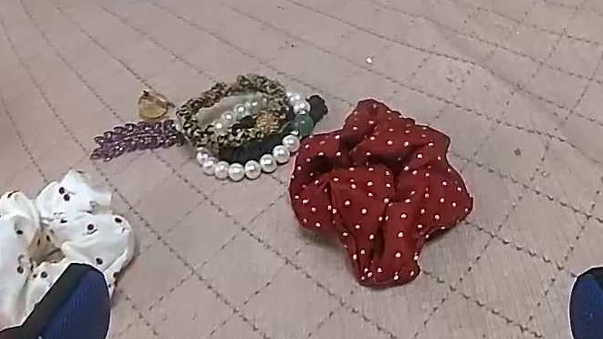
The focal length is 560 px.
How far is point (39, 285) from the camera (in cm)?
21.8
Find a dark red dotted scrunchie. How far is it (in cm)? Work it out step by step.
Location: (377, 184)
Edge pixels: (332, 236), (437, 131)
Size in pixels = √((437 - 332)² + (236 - 131)²) = 148 px
Physical size ≈ 6.8 cm
Depth = focal length · physical size / size in pixels = 560 · 6.8 / 148 = 25.7 cm
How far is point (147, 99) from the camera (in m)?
0.362
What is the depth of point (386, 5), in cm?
42.1
